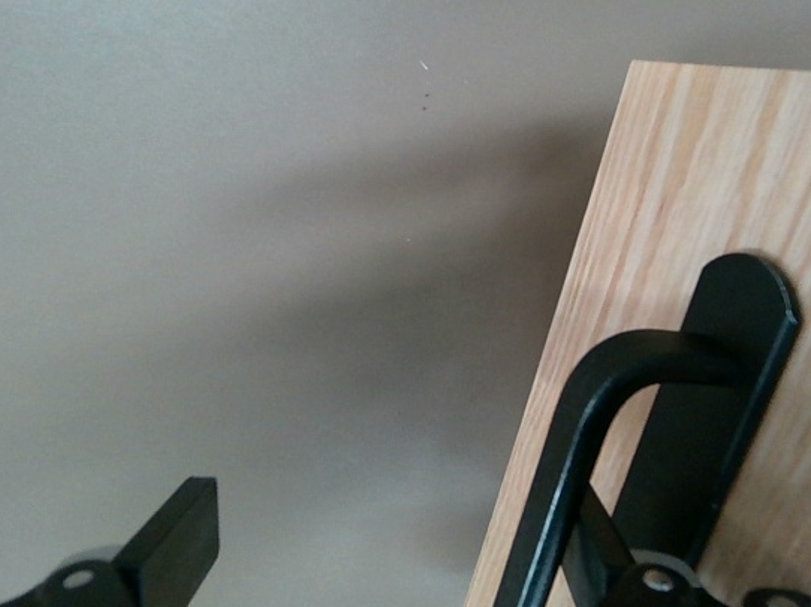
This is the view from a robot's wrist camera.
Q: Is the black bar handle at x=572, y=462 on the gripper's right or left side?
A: right
